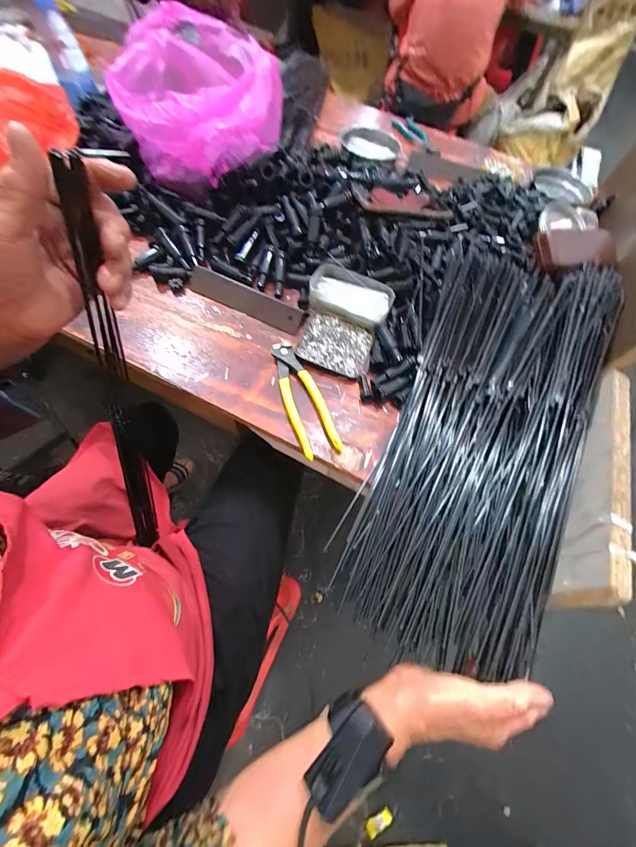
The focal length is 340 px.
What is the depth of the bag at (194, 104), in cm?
53.6
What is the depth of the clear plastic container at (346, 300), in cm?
50.3
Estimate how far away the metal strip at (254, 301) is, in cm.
49.9
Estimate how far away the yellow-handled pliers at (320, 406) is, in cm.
43.8
